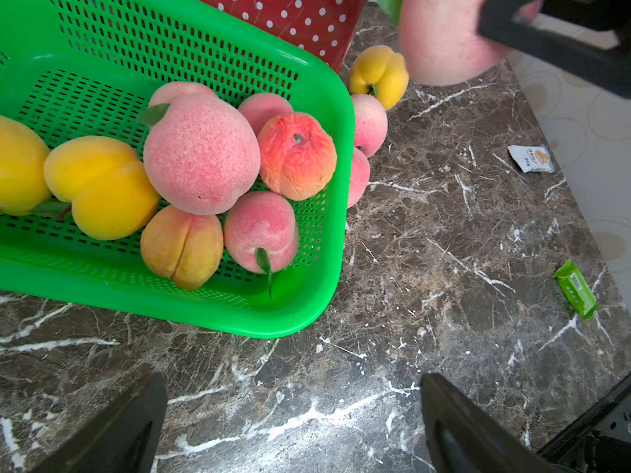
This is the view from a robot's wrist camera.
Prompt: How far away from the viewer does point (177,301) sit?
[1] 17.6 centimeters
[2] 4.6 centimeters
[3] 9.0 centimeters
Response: [1] 17.6 centimeters

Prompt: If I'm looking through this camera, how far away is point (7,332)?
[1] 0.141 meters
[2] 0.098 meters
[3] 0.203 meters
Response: [3] 0.203 meters

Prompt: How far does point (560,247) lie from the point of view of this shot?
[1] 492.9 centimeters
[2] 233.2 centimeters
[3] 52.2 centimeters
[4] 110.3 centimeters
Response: [3] 52.2 centimeters

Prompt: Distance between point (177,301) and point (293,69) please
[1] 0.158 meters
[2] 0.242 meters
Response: [2] 0.242 meters

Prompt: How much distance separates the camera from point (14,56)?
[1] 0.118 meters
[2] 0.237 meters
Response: [2] 0.237 meters

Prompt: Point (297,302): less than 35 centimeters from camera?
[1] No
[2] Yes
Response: [2] Yes

